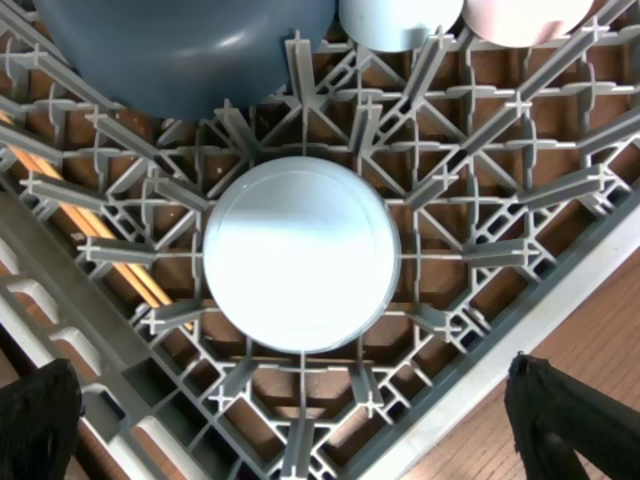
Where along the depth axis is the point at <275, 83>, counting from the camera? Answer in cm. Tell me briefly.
26.7 centimetres or so.
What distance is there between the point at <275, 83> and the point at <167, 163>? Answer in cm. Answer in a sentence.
The distance is about 10.0 centimetres.
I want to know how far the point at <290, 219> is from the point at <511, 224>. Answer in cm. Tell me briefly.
16.1 centimetres
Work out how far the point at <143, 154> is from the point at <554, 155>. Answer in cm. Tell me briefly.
Estimated: 28.1 centimetres.
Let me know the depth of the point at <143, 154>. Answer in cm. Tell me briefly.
Roughly 28.8 centimetres.
